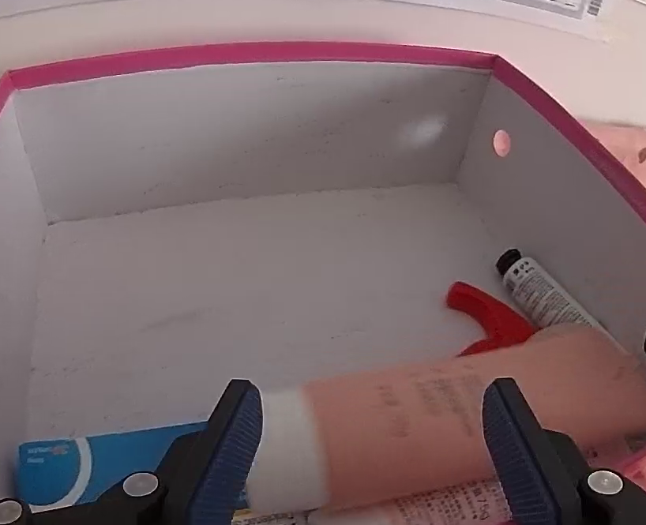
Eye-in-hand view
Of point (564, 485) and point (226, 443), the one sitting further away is point (226, 443).
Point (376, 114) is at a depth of 28.8 cm.
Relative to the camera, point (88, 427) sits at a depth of 19.5 cm.
